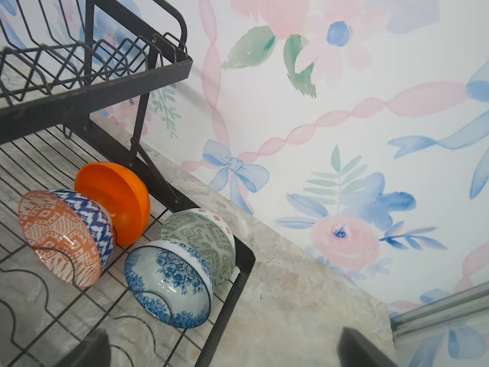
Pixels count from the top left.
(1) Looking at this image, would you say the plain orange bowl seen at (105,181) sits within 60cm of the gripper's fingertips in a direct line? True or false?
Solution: true
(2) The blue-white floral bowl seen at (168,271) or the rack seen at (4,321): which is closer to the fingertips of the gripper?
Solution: the blue-white floral bowl
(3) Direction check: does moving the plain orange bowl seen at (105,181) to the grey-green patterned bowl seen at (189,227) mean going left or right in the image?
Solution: right
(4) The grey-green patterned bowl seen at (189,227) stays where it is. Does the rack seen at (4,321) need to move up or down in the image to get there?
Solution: up
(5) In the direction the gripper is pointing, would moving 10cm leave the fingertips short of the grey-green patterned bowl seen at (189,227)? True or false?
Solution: true
